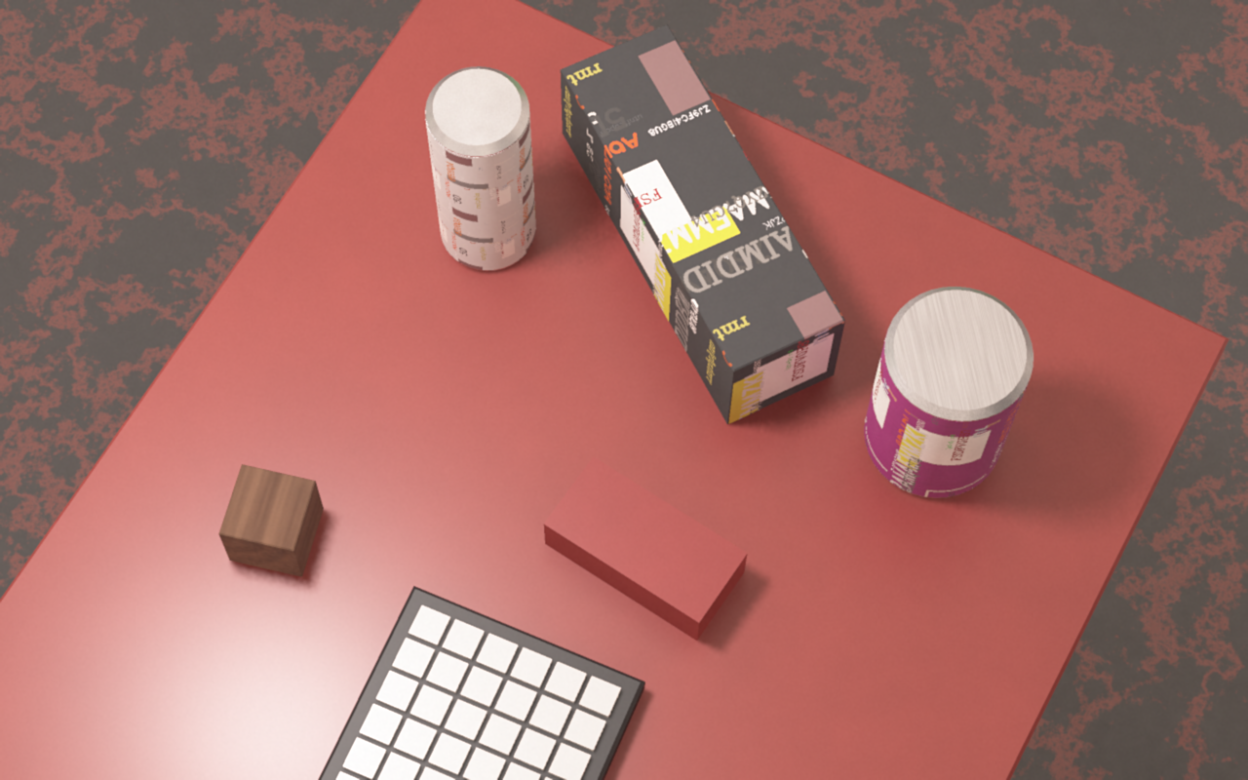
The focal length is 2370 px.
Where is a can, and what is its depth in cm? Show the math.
Position in the image: (482, 167)
Endpoints: (433, 172), (531, 164)
Size in the image = √((531 - 433)² + (172 - 164)²) = 98 px
Physical size ≈ 5.1 cm
Depth = focal length · physical size / size in the image = 2370 · 5.1 / 98 = 123.3 cm
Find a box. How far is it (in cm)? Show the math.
Position in the image: (700, 224)
Endpoints: (604, 51), (797, 391)
Size in the image = √((797 - 604)² + (391 - 51)²) = 391 px
Physical size ≈ 21.3 cm
Depth = focal length · physical size / size in the image = 2370 · 21.3 / 391 = 129.1 cm
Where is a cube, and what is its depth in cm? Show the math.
Position in the image: (271, 520)
Endpoints: (259, 566), (282, 473)
Size in the image = √((282 - 259)² + (566 - 473)²) = 96 px
Physical size ≈ 5.1 cm
Depth = focal length · physical size / size in the image = 2370 · 5.1 / 96 = 125.9 cm
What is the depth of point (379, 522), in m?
1.25
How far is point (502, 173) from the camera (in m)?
1.22
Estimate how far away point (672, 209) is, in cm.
125.4
